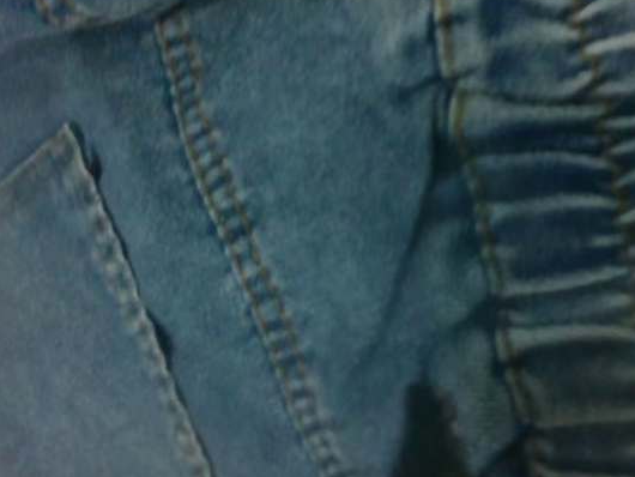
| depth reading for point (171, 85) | 16.6cm |
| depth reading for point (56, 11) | 16.0cm |
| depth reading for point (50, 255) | 20.4cm |
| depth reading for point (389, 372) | 14.4cm |
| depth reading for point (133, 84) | 17.2cm |
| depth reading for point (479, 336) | 13.0cm |
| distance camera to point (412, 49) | 12.9cm |
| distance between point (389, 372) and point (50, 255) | 10.9cm |
